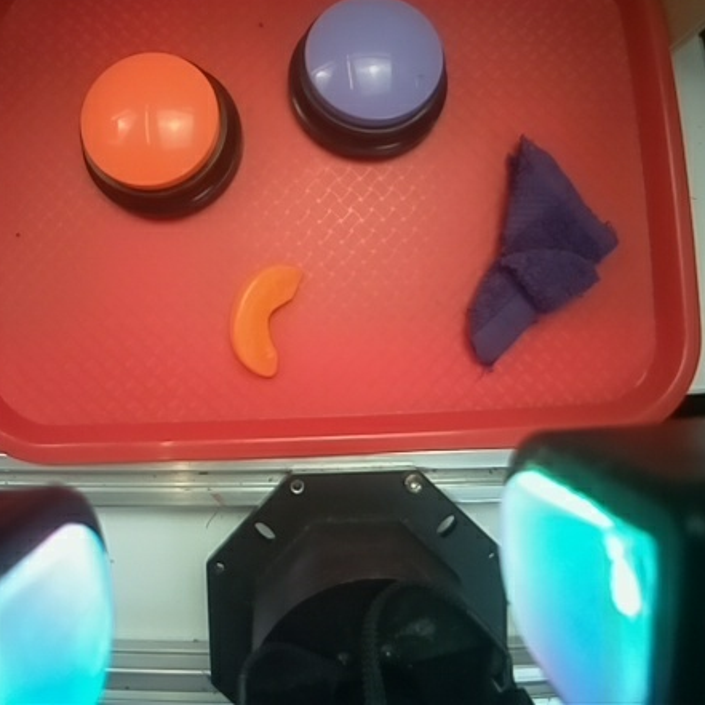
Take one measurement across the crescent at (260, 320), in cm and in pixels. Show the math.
True span ~ 5.6 cm
Endpoints: (247, 368), (275, 266)
Apparent span = sqrt((275 - 247)**2 + (368 - 266)**2) = 106 px
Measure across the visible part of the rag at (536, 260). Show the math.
True span ~ 5.6 cm
Endpoints: (499, 250), (599, 277)
Apparent span = sqrt((599 - 499)**2 + (277 - 250)**2) = 104 px
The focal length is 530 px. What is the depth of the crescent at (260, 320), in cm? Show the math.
Distance from the camera = focal length * true span / apparent span = 530 * 5.6 / 106 = 28.0 cm
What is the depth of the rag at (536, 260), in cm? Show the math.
Distance from the camera = focal length * true span / apparent span = 530 * 5.6 / 104 = 28.5 cm
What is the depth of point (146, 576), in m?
0.279
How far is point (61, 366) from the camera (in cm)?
28.3
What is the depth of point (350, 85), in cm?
25.8
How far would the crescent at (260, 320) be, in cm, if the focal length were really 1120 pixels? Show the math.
Distance from the camera = focal length * true span / apparent span = 1120 * 5.6 / 106 = 59.2 cm
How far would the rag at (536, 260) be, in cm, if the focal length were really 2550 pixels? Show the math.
Distance from the camera = focal length * true span / apparent span = 2550 * 5.6 / 104 = 137.3 cm
